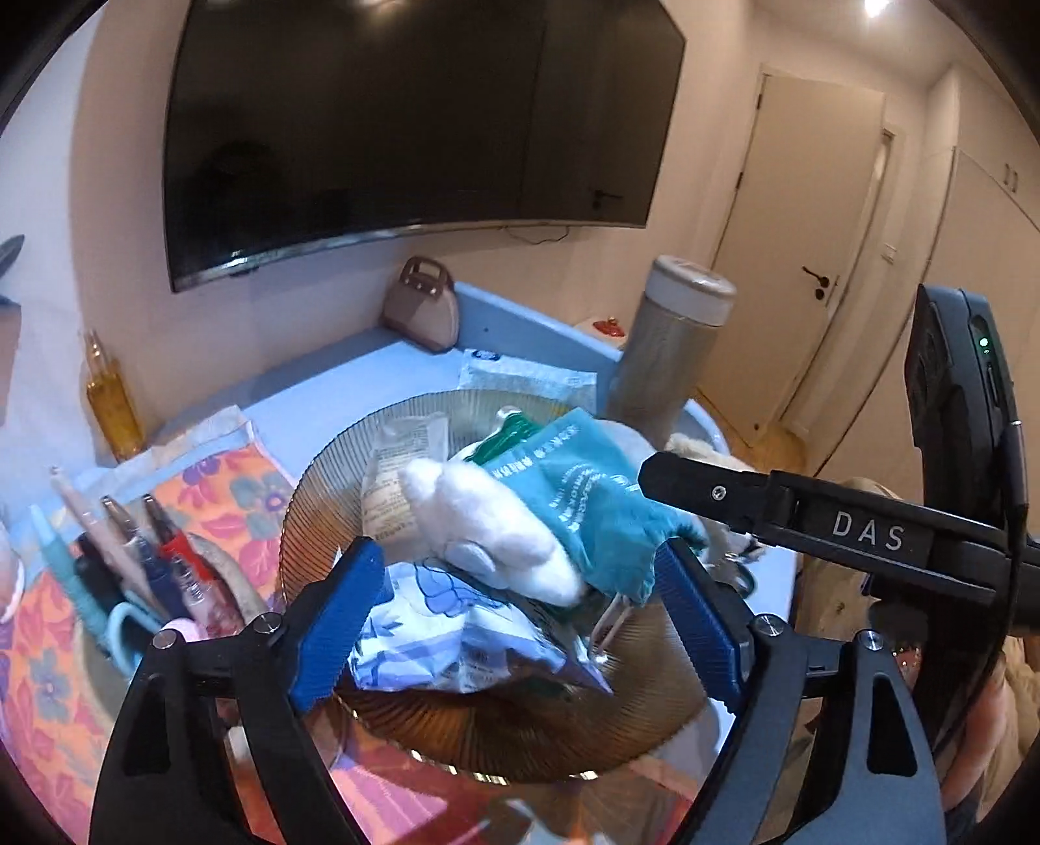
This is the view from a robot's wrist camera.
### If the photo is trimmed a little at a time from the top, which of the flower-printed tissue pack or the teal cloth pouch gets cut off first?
the teal cloth pouch

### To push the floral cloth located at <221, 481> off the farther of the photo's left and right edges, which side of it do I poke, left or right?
left

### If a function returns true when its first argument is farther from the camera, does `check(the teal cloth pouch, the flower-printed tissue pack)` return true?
yes

